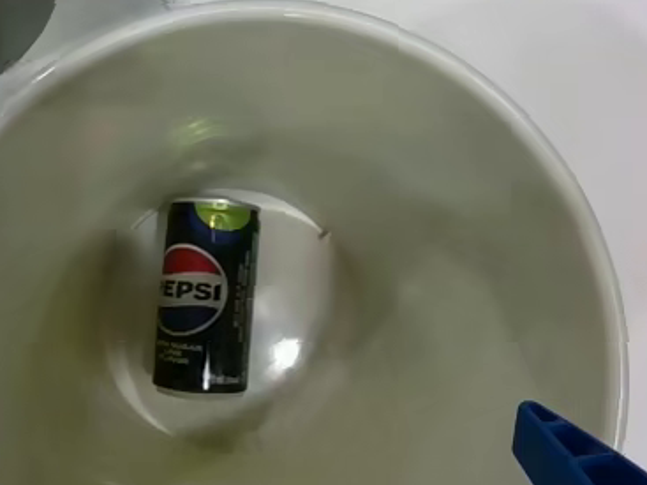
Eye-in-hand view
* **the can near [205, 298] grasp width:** 5 cm.
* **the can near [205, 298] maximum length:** 10 cm.
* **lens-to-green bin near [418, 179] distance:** 27 cm.
